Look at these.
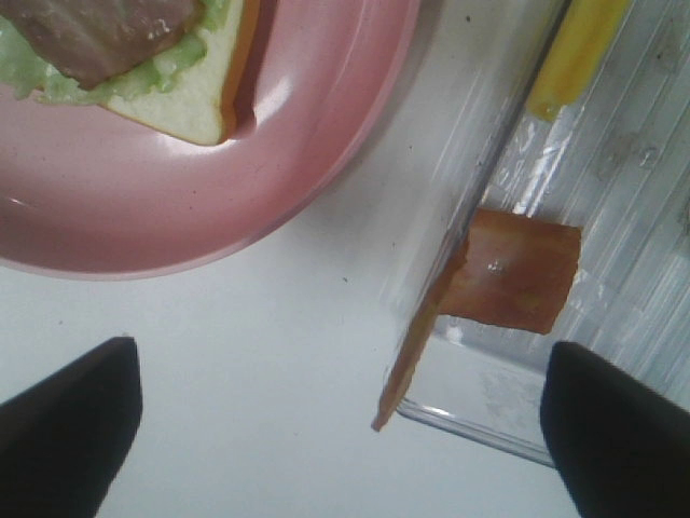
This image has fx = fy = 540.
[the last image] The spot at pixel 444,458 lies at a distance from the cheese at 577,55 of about 0.18 m.
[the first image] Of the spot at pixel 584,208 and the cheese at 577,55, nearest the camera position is the cheese at 577,55.
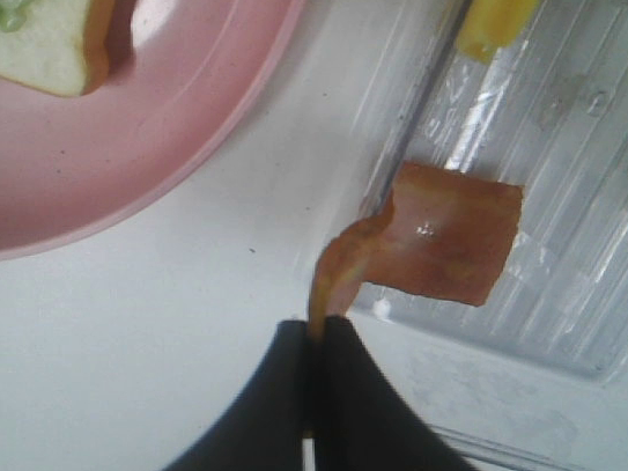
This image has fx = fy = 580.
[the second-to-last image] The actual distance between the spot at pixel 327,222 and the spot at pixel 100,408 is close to 0.12 m.
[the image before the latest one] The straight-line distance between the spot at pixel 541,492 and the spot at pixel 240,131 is 0.20 m.
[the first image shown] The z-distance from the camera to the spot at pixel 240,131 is 0.19 m.
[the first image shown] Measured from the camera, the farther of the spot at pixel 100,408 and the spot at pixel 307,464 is the spot at pixel 307,464.
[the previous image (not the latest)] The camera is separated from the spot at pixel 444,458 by 0.24 m.
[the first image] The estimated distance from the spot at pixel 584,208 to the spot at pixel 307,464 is 0.16 m.
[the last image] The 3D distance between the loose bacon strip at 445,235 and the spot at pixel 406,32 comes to 0.06 m.
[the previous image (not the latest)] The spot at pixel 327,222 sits 0.20 m from the camera.
